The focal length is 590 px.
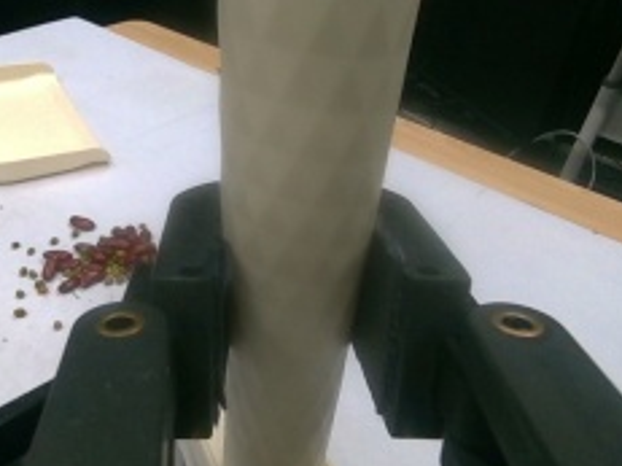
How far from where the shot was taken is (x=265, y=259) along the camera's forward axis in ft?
0.27

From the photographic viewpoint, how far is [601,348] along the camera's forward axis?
34.6 centimetres

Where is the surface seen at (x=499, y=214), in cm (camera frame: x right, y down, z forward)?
(13.4, -1.4, 44.2)

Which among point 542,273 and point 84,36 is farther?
point 84,36

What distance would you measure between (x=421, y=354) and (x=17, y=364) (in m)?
0.25

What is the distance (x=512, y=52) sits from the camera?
1796mm

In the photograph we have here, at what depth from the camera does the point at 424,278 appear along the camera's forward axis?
3.04 inches

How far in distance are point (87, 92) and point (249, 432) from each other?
47.8 centimetres

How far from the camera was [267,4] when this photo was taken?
0.209 ft

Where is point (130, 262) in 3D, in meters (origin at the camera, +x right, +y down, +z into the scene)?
(-0.108, 0.018, 0.341)

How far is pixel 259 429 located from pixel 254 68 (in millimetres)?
66

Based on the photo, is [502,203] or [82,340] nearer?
[82,340]

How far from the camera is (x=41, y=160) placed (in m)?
0.39

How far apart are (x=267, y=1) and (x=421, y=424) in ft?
0.20

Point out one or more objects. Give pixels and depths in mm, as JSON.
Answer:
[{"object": "dustpan", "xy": [20, 122], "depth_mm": 455}]

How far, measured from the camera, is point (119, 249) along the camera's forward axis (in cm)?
35.1

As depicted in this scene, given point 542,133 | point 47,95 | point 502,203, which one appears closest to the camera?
point 502,203

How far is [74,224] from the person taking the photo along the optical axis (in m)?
0.36
